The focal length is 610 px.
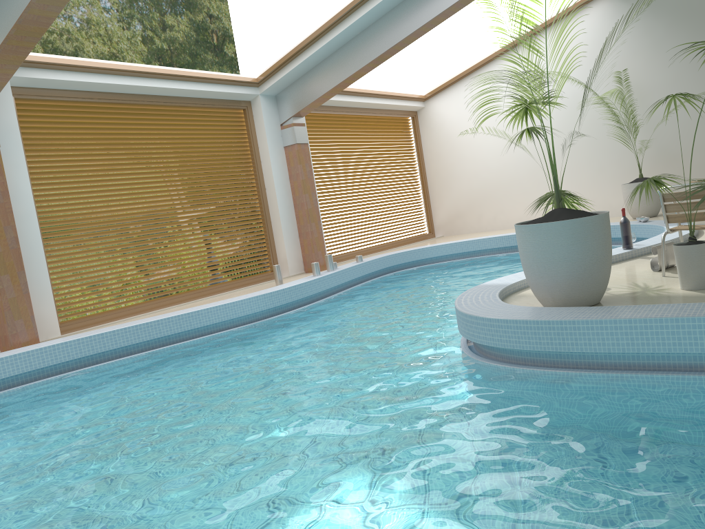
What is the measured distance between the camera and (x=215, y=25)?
69.2 feet

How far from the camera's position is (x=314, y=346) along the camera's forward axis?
5.73 metres

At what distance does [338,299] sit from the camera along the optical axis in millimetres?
8530

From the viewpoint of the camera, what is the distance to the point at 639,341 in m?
3.50

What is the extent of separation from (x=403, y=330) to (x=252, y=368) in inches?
58.4

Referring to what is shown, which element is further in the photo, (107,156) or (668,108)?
(107,156)

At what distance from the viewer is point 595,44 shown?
11.8m

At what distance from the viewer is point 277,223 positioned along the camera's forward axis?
10290mm

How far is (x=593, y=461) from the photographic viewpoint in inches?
101

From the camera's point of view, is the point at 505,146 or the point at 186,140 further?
the point at 505,146

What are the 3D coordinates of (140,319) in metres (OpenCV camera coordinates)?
(-2.46, 0.64, 7.06)

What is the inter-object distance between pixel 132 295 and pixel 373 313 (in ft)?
11.9

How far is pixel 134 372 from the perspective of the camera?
19.2ft

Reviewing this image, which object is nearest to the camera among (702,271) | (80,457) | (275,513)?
(275,513)

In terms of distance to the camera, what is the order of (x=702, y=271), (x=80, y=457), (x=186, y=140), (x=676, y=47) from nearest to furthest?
(x=80, y=457)
(x=702, y=271)
(x=186, y=140)
(x=676, y=47)

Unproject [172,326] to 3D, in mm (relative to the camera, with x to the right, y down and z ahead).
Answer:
(-2053, 703, 6963)

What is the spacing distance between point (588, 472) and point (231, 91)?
27.7 feet

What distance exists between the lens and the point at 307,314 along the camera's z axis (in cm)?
769

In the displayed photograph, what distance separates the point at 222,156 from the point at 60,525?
783 cm

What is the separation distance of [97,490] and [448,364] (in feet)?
7.90

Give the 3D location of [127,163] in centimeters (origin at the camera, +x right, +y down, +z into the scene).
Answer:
(-316, -142, 857)

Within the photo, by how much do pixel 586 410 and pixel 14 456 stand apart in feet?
11.3

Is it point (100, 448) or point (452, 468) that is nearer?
point (452, 468)
